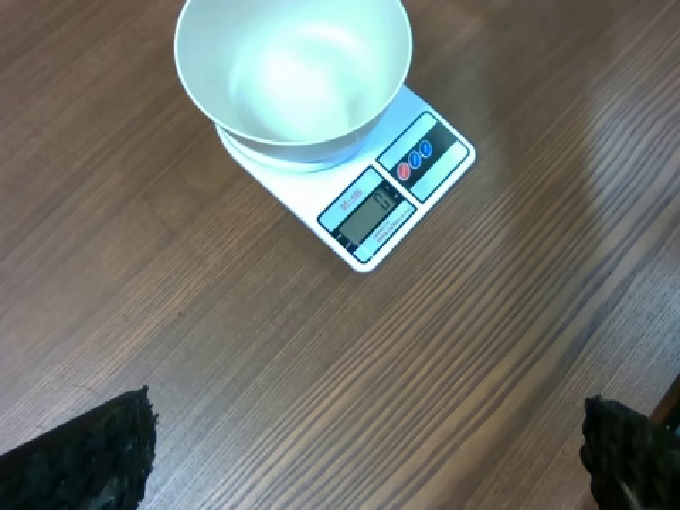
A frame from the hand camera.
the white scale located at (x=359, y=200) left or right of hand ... Left.
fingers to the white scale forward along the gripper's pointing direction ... 0.29 metres.
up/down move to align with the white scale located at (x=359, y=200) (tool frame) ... Down by 0.05 metres.
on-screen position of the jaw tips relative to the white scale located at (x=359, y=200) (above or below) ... Below.
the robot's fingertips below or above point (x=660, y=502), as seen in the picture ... Above.
